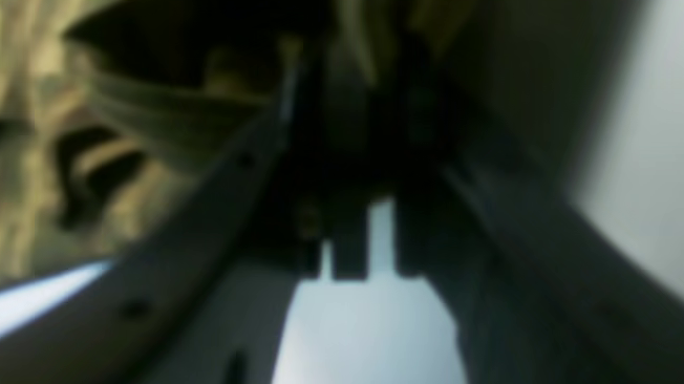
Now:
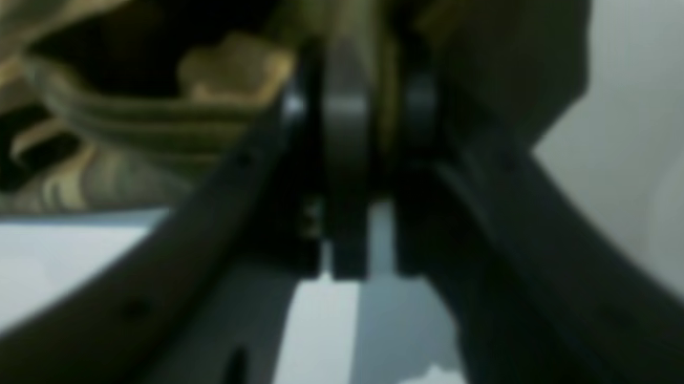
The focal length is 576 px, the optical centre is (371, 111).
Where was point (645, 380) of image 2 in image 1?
on the gripper
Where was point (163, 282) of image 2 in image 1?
on the gripper
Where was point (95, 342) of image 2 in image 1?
on the gripper
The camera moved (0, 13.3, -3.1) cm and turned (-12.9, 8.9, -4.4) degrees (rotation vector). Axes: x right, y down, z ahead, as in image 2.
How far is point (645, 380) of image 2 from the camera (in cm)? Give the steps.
Same point in image 1: it moves with the camera, so can't triangulate
Estimated depth: about 5.0 cm
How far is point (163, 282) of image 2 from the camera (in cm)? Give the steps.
Same point in image 1: it moves with the camera, so can't triangulate
Estimated depth: about 6.1 cm
